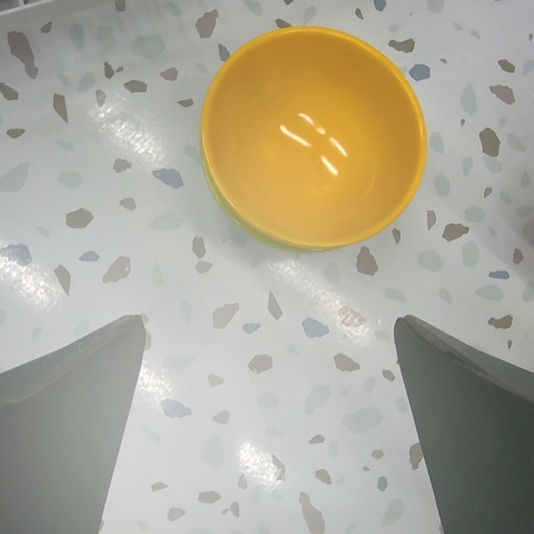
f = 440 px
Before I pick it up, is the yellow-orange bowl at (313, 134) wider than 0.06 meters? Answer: yes
